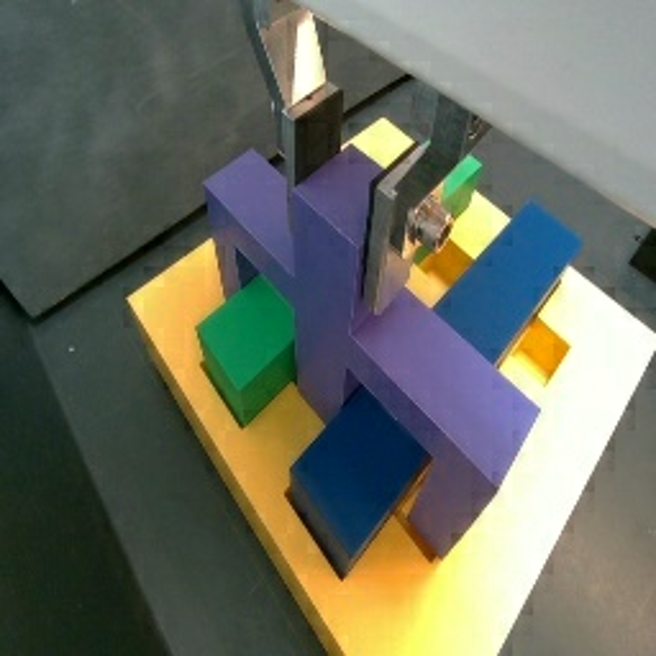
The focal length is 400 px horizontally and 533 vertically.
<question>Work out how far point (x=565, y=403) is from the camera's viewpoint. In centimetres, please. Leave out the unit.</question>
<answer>22.1</answer>
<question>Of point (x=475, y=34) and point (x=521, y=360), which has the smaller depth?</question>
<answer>point (x=475, y=34)</answer>
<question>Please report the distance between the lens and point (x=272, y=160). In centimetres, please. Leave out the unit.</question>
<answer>38.6</answer>
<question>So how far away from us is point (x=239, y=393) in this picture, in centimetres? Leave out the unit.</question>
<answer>18.8</answer>
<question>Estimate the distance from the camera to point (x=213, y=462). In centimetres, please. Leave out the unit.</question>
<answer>24.5</answer>
